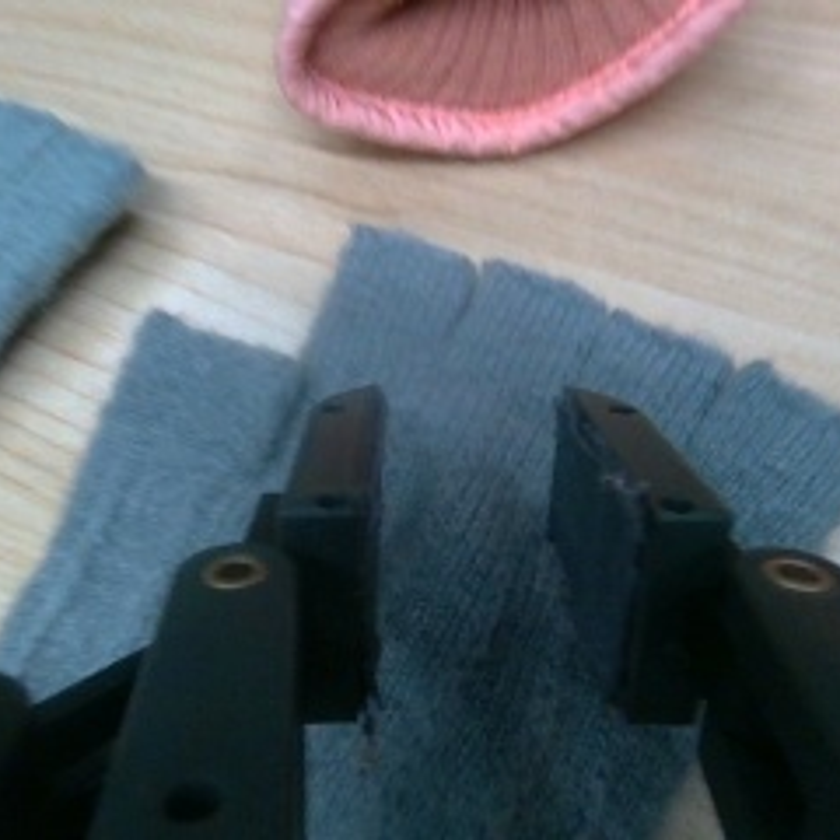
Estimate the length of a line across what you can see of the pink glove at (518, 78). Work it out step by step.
Actual span ~ 7.4 cm
Edge pixels: (281, 78), (666, 78)
Apparent span = 666 - 281 = 385 px
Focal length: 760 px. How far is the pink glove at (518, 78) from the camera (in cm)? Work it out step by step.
Depth = focal length * actual span / apparent span = 760 * 7.4 / 385 = 14.6 cm
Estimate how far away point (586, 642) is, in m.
0.080
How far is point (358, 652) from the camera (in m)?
0.072
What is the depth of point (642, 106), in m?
0.165
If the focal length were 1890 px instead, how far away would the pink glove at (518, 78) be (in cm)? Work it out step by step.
Depth = focal length * actual span / apparent span = 1890 * 7.4 / 385 = 36.3 cm
